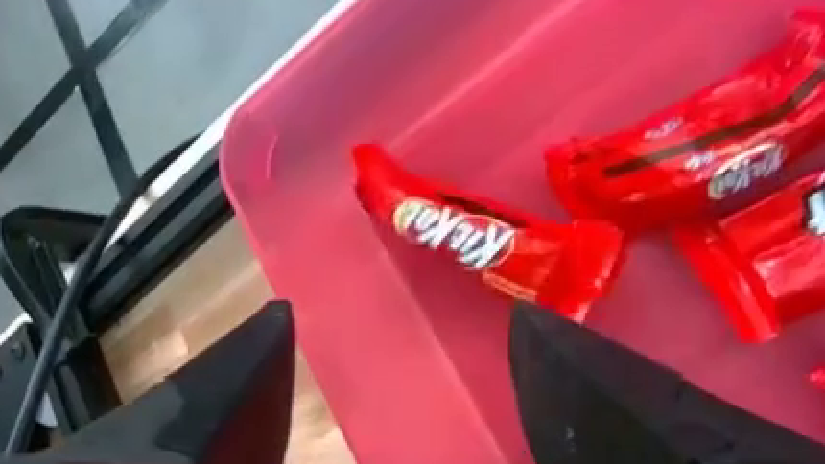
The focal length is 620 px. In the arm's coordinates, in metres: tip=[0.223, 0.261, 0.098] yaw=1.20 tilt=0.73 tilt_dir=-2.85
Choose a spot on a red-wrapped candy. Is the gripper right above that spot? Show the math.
Red-wrapped candy: at (547, 261)
Where the gripper would land: (535, 335)
Gap right in the picture ≈ 0.011 m
Gap up in the picture ≈ 0.018 m
Picture right, in the arm's axes = (cos(yaw), sin(yaw)) = (cos(1.20), sin(1.20)) = (0.362, 0.932)
Picture up, in the arm's axes = (-sin(yaw), cos(yaw)) = (-0.932, 0.362)
Move = gap right · picture right + gap up · picture up = 0.011 · (0.362, 0.932) + 0.018 · (-0.932, 0.362) = (-0.013, 0.017) m
Target = tip + move = (0.223, 0.261) + (-0.013, 0.017) = (0.210, 0.278) m
Length of the move = √((-0.013)² + 0.017²) = 0.021 m
Lined up (within 0.02 m)? 0.021 ≥ 0.02, so no
